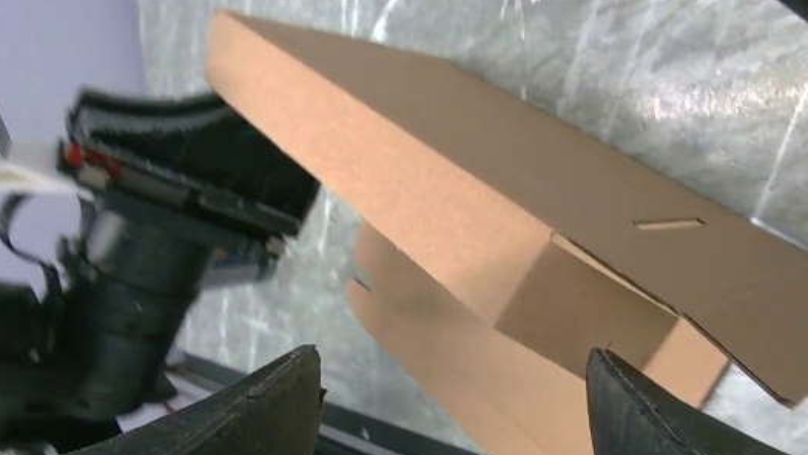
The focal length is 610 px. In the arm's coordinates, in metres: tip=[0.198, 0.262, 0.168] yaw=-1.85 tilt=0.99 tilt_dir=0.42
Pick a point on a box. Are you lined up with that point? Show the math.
Box: pixel (540, 238)
Where the gripper would land, going straight down: (530, 340)
Offset right in the picture ~ 0.006 m
Offset up in the picture ~ 0.030 m
Picture right, in the arm's axes = (cos(yaw), sin(yaw)) = (cos(-1.85), sin(-1.85)) = (-0.276, -0.961)
Picture up, in the arm's axes = (-sin(yaw), cos(yaw)) = (0.961, -0.276)
Move = offset right * picture right + offset up * picture up = 0.006 * (-0.276, -0.961) + 0.030 * (0.961, -0.276) = (0.027, -0.014) m
New position = tip + move = (0.198, 0.262) + (0.027, -0.014) = (0.225, 0.248) m
Distance to move = sqrt(0.027**2 + (-0.014)**2) = 0.030 m
Lined up (within 0.02 m)? 0.030 >= 0.02, so no
